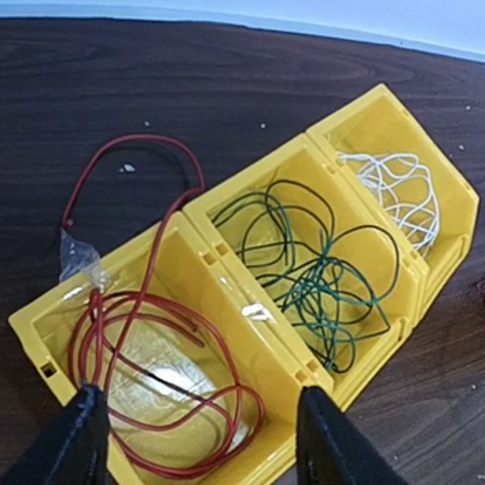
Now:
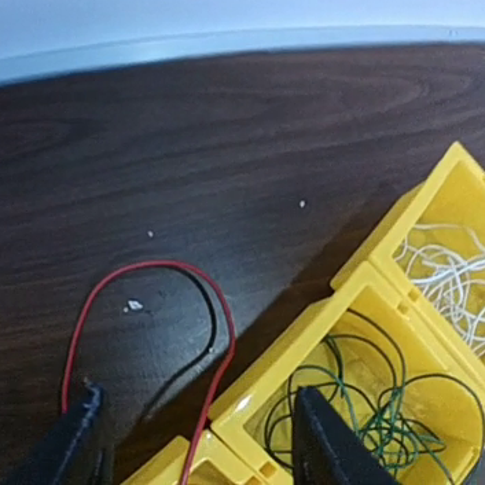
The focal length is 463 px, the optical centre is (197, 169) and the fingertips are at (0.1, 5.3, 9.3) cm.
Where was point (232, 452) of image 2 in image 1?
[196, 230]
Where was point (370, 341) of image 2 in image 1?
[305, 208]
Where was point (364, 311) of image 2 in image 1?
[302, 179]
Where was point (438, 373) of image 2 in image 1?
[362, 224]
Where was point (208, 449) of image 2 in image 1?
[177, 222]
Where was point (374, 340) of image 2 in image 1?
[309, 205]
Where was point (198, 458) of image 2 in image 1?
[169, 228]
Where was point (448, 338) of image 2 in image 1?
[371, 204]
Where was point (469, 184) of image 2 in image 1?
[391, 114]
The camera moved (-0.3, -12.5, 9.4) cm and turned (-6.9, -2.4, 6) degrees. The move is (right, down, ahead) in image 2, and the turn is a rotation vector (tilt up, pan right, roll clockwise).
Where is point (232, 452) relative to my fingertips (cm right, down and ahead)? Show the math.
In image 1: (196, 230)
Lens distortion: too large to triangulate
Depth ≈ 18.2 cm
Right of the camera ≈ 1.6 cm
Down from the camera ≈ 12.8 cm
From the fingertips = (right, down, depth) - fingertips = (1.6, 12.8, 18.2) - (0.1, 5.3, 9.3) = (1.5, 7.5, 8.9) cm
Is that point where the fingertips would close? no
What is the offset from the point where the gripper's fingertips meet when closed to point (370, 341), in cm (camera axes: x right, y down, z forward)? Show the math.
In image 1: (305, 208)
Lens distortion: too large to triangulate
Depth ≈ 25.4 cm
Right of the camera ≈ 10.5 cm
Down from the camera ≈ 10.4 cm
From the fingertips = (right, down, depth) - fingertips = (10.5, 10.4, 25.4) - (0.1, 5.3, 9.3) = (10.4, 5.1, 16.1) cm
Is that point where the fingertips would close? no
